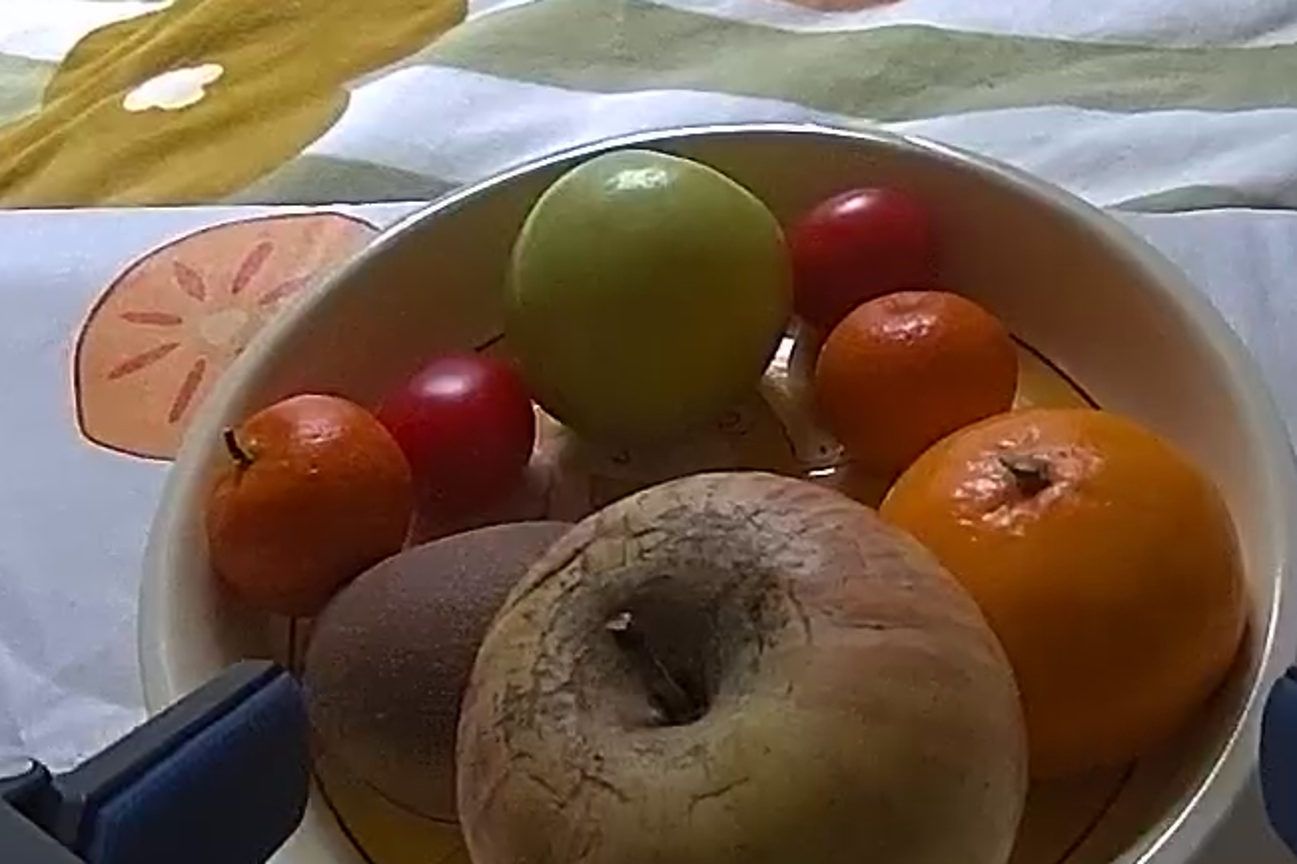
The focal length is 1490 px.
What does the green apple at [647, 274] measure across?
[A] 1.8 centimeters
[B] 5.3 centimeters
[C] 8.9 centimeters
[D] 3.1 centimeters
[B] 5.3 centimeters

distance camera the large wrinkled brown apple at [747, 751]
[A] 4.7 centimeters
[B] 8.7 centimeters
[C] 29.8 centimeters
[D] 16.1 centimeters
[D] 16.1 centimeters

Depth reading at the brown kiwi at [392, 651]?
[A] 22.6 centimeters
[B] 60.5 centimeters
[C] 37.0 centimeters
[A] 22.6 centimeters

